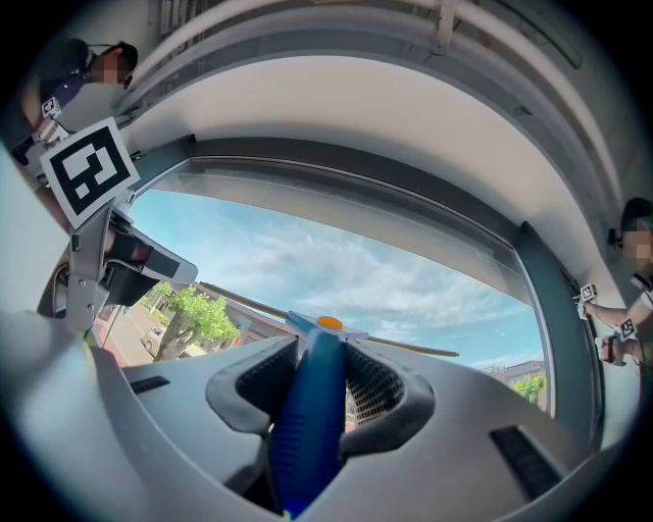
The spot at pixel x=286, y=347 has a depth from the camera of 3 in.
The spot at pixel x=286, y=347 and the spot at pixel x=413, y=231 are 25 in apart.
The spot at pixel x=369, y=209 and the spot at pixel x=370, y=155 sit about 8 in from each other.
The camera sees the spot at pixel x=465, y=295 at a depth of 22 in.
